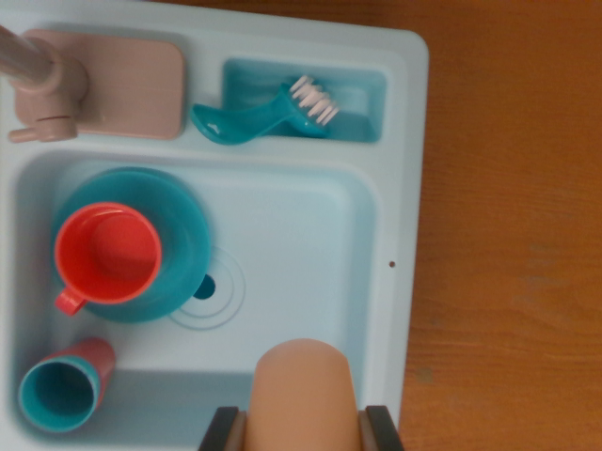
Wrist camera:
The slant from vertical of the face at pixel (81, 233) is 11 degrees.
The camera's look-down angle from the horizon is 81 degrees.
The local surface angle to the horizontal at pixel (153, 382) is 28 degrees.
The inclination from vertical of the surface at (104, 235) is 80 degrees.
